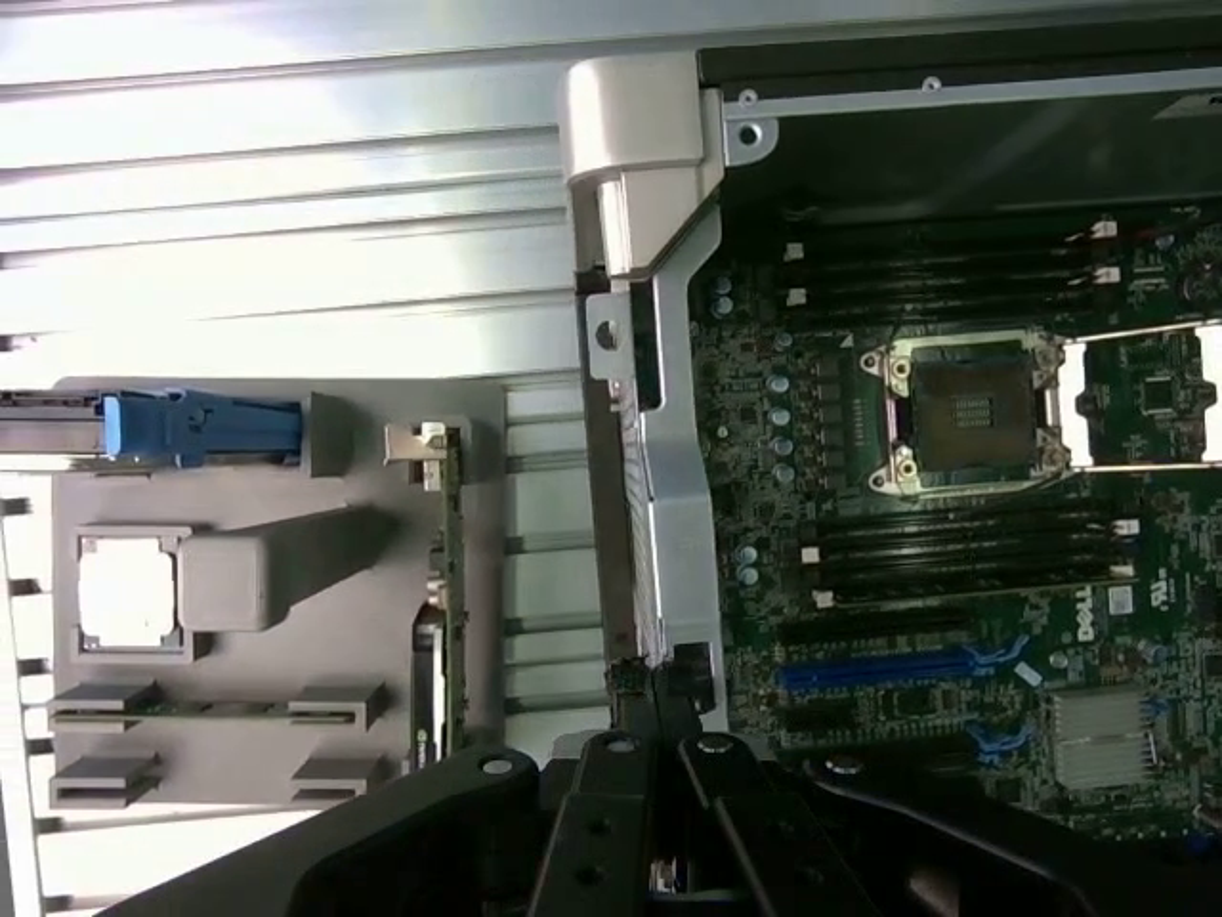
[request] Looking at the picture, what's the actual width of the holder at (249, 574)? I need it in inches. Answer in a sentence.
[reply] Side to side, the width of the holder at (249, 574) is about 1.1 inches.
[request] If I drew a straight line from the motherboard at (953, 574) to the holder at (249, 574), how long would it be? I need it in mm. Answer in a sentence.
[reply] The straight-line distance between the motherboard at (953, 574) and the holder at (249, 574) is 298 millimeters.
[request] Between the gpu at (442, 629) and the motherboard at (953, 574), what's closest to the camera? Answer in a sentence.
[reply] When the gpu at (442, 629) and the motherboard at (953, 574) are compared by distance to the camera, the closer is the gpu.
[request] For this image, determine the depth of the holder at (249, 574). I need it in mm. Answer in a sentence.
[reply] Measured from the camera, the holder at (249, 574) is 223 millimeters away.
